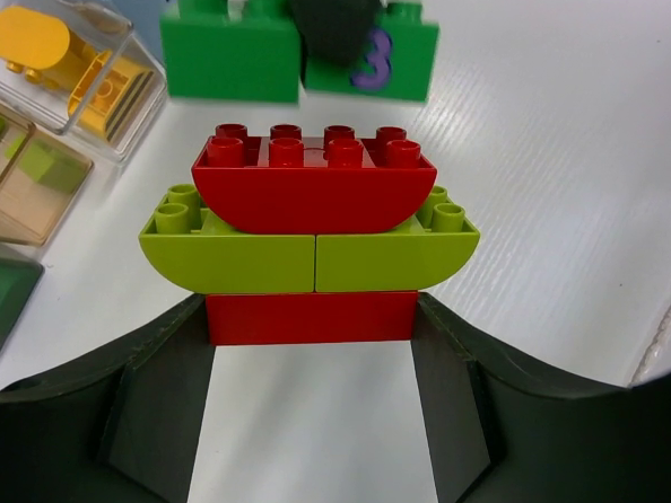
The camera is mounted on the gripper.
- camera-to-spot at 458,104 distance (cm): 30
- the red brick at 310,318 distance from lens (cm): 14
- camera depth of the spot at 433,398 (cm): 12
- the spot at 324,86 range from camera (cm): 11
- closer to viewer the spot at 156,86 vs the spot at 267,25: spot at 267,25
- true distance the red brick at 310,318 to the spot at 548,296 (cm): 20
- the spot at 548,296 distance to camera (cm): 28
